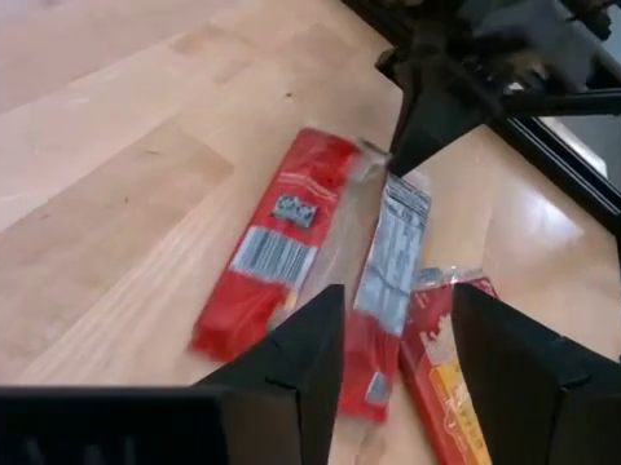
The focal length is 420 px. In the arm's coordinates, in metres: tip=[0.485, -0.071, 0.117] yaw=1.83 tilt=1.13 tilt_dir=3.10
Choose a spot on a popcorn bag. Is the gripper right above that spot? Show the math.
Popcorn bag: pixel (431, 373)
Where the gripper would land: (244, 419)
Error right in the image ≈ 0.099 m
Error up in the image ≈ 0.037 m
Image right, in the arm's axes = (cos(yaw), sin(yaw)) = (cos(1.83), sin(1.83)) = (-0.256, 0.967)
Image up, in the arm's axes = (-sin(yaw), cos(yaw)) = (-0.967, -0.256)
Move = error right * image right + error up * image up = 0.099 * (-0.256, 0.967) + 0.037 * (-0.967, -0.256) = (-0.061, 0.086) m
New position = tip + move = (0.485, -0.071) + (-0.061, 0.086) = (0.424, 0.015) m
Length of the move = sqrt((-0.061)^2 + 0.086^2) = 0.105 m
Lined up (within 0.02 m)? 0.105 >= 0.02, so no
